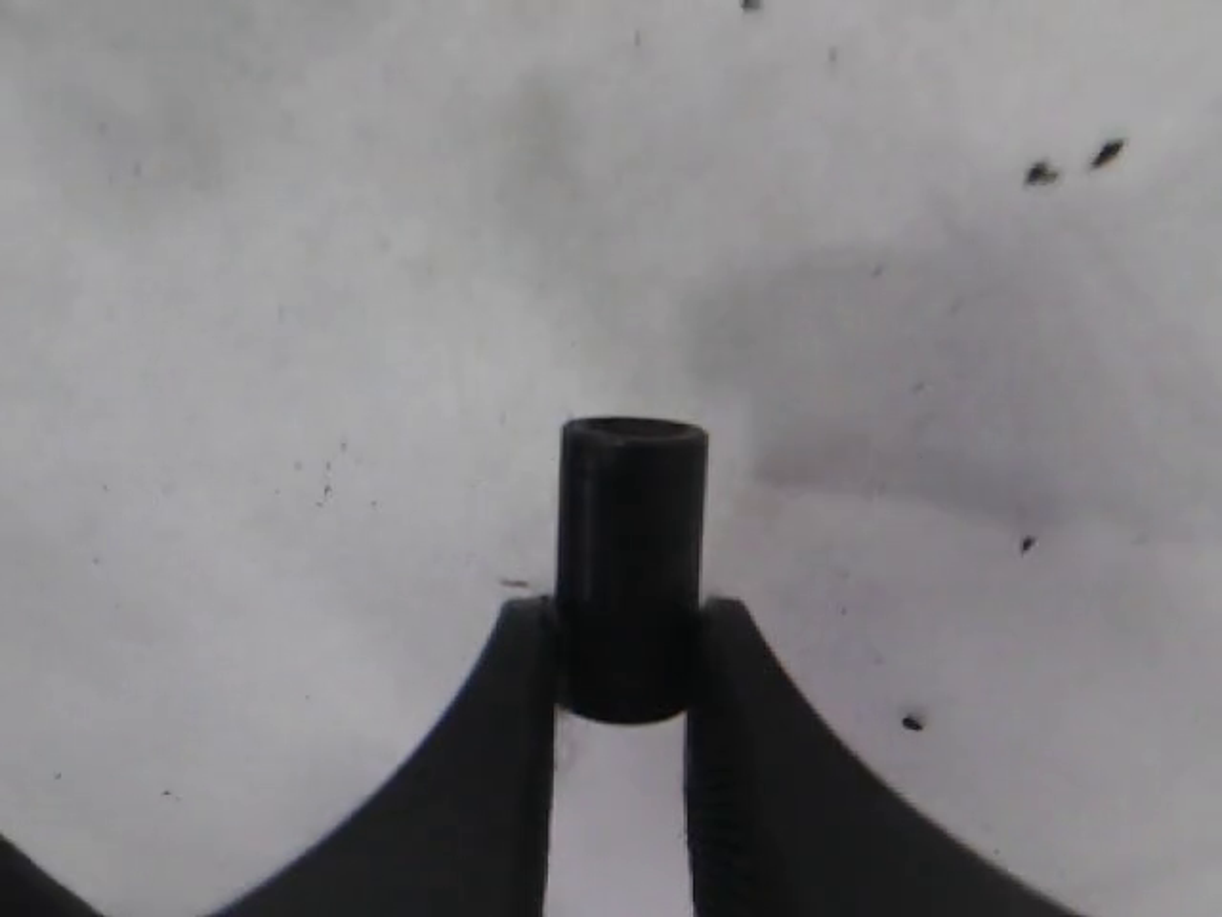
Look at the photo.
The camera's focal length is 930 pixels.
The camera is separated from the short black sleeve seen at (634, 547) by 108mm.
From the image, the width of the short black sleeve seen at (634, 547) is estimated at 17mm.
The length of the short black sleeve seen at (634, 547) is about 36mm.
